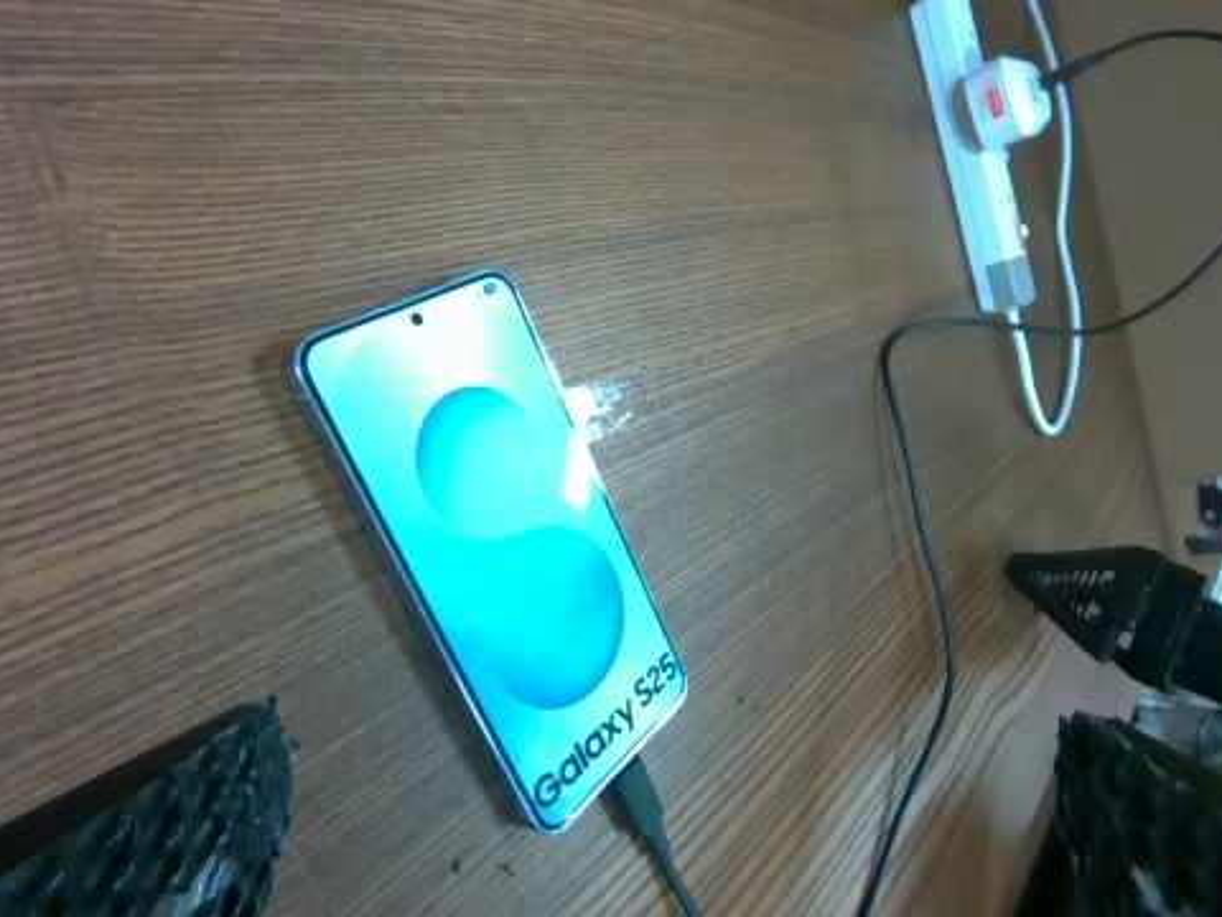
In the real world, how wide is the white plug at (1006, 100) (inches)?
1.8 inches
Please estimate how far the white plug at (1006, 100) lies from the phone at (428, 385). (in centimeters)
About 42.6 centimeters, straight-line.
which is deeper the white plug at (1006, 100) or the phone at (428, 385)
The white plug is farther.
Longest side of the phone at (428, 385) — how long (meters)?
Somewhere around 0.143 meters.
